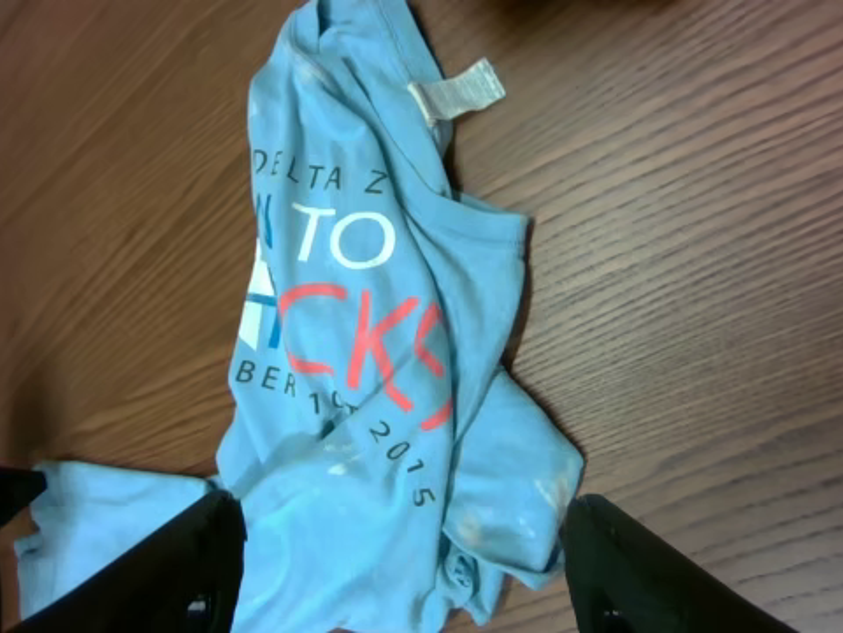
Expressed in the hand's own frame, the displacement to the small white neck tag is 1.1 in to the right, 2.0 in up and 10.7 in forward.
